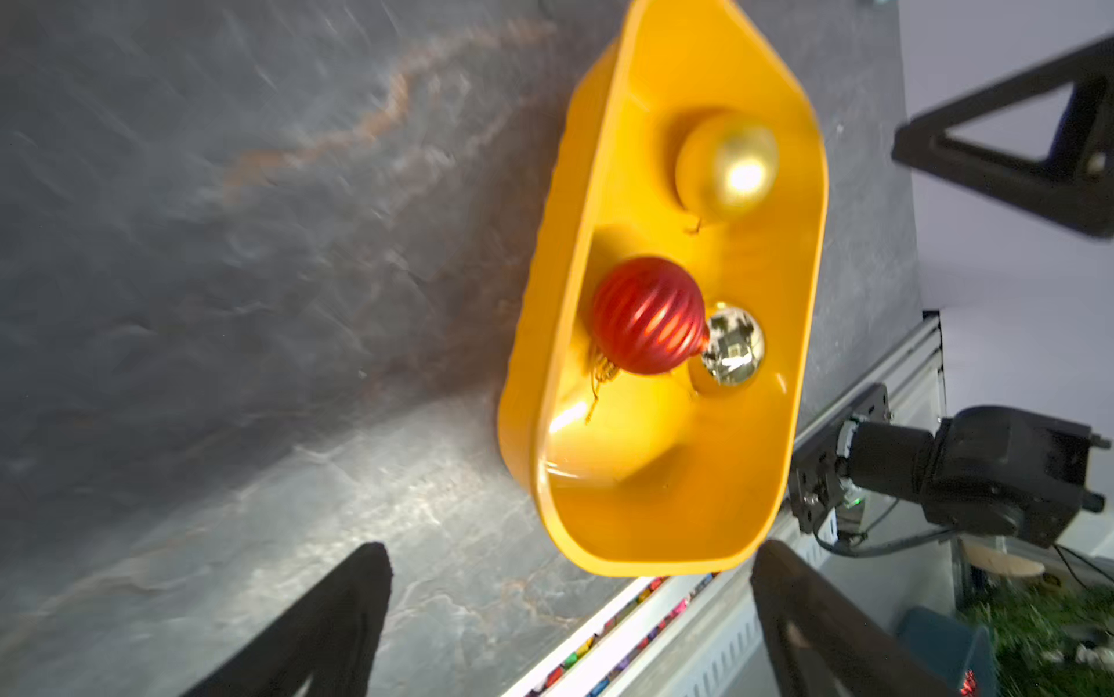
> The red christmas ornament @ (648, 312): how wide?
~0.055 m.
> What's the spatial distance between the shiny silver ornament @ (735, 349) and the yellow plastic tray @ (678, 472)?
~0.082 m.
